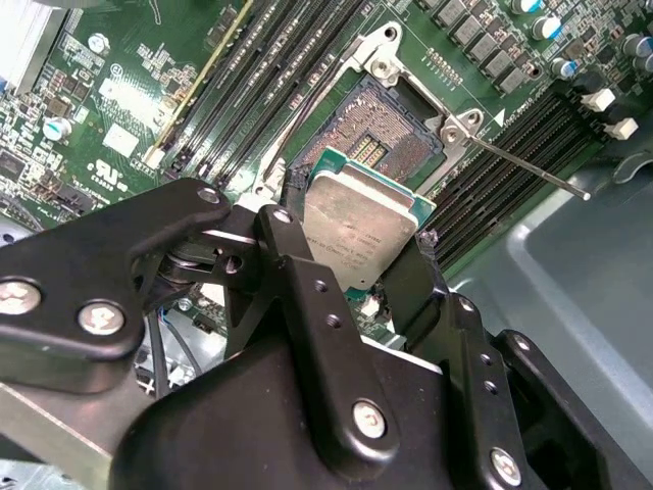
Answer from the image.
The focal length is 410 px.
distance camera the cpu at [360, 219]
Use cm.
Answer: ~14.7 cm
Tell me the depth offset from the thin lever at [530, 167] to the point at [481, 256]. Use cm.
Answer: ~7.8 cm
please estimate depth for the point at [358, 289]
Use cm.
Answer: ~16.2 cm
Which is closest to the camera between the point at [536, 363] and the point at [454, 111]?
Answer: the point at [536, 363]
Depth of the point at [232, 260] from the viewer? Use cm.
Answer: ~11.4 cm
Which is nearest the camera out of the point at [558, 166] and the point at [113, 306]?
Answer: the point at [113, 306]
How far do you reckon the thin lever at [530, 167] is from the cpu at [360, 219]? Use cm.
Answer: ~6.8 cm
